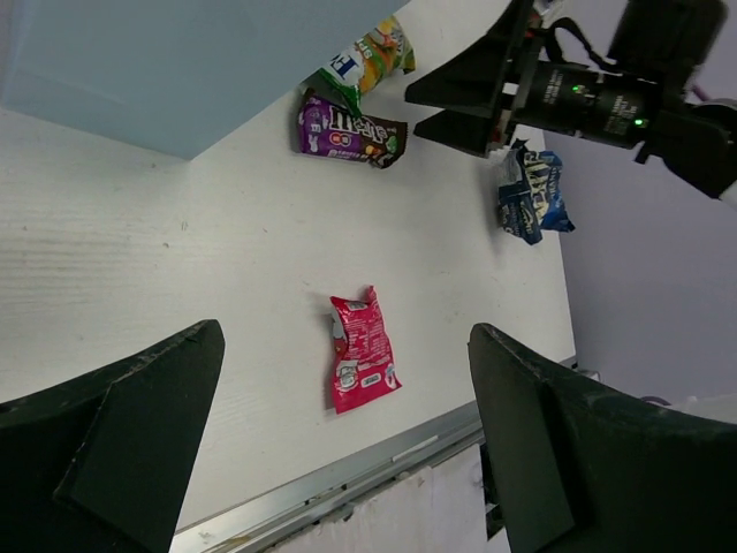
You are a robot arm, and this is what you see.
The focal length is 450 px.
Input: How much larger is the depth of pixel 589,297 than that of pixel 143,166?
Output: 0.493 metres
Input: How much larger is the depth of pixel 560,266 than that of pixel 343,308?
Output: 0.371 metres
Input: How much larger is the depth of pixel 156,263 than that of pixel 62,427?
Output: 0.232 metres
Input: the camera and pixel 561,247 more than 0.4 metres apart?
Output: yep
